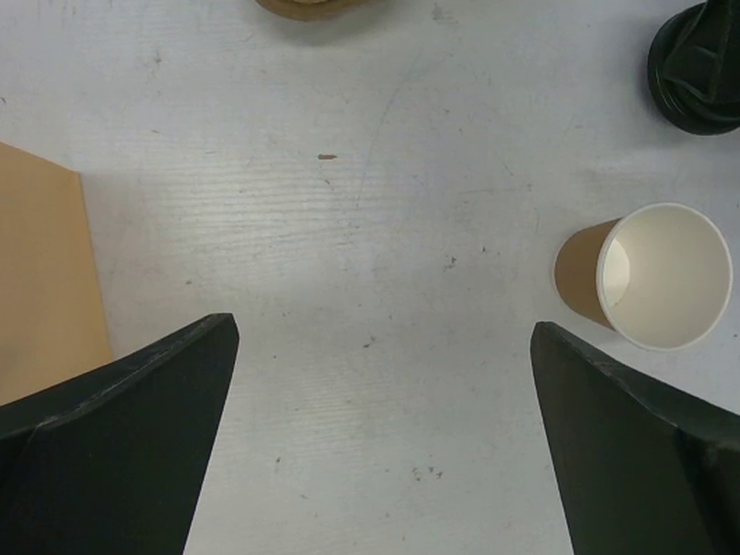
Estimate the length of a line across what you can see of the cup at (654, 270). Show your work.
True size: about 9.8 cm
Edges: (580, 230), (724, 309)
Size in the image = sqrt((724 - 580)^2 + (309 - 230)^2) = 164 px
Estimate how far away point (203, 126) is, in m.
0.36
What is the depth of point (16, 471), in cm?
6.6
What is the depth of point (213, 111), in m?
0.36
